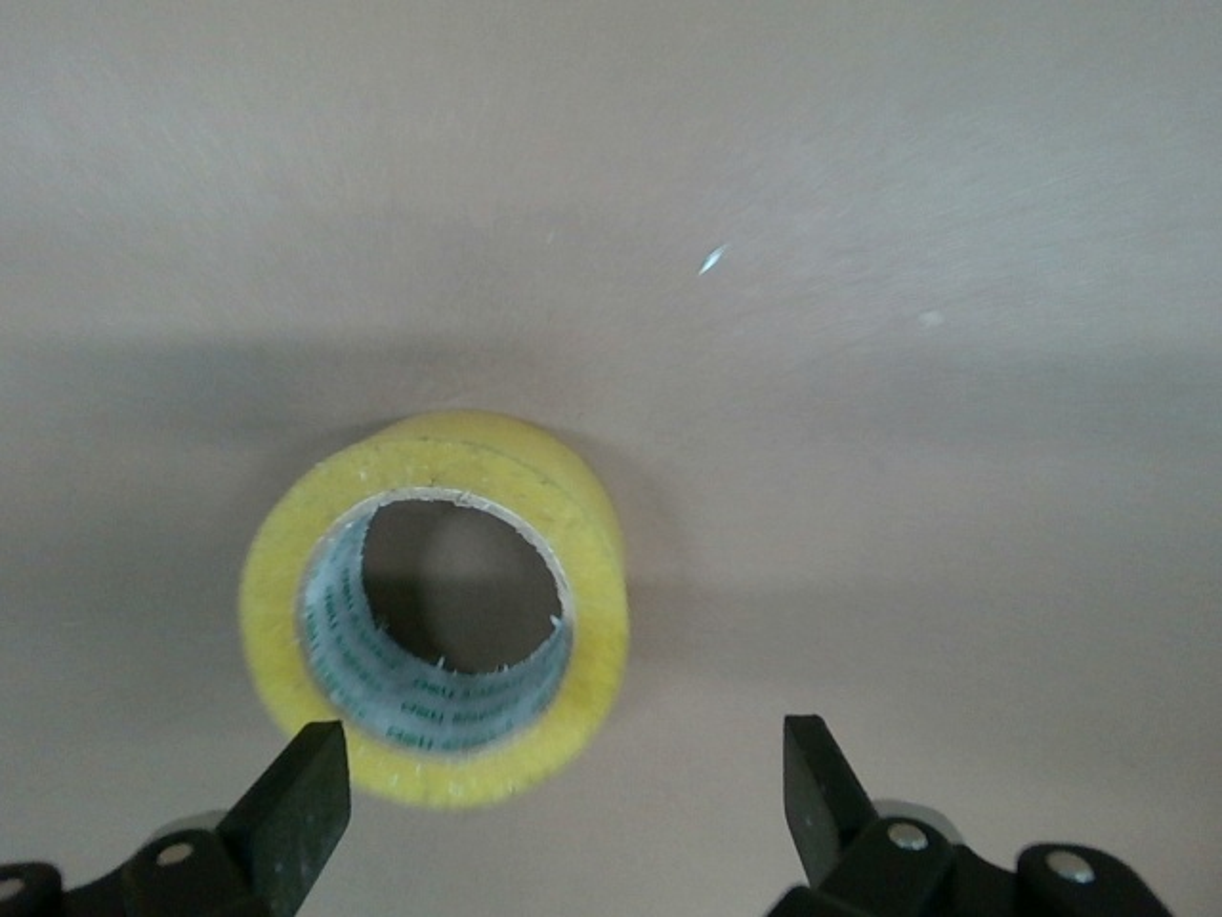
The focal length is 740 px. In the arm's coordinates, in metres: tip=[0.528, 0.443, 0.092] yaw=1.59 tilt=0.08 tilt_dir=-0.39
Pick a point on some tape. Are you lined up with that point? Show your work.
Tape: pixel (589, 572)
Going straight down, the gripper lands at: (575, 677)
Offset right in the image ~ 0.004 m
Offset up in the image ~ 0.028 m
Image right, in the arm's axes = (cos(yaw), sin(yaw)) = (cos(1.59), sin(1.59)) = (-0.019, 1.000)
Image up, in the arm's axes = (-sin(yaw), cos(yaw)) = (-1.000, -0.019)
Move = offset right * image right + offset up * image up = 0.004 * (-0.019, 1.000) + 0.028 * (-1.000, -0.019) = (-0.028, 0.003) m
Target = tip + move = (0.528, 0.443) + (-0.028, 0.003) = (0.500, 0.446) m
Length of the move = sqrt((-0.028)**2 + 0.003**2) = 0.028 m
Lined up (within 0.02 m)? 0.028 >= 0.02, so no
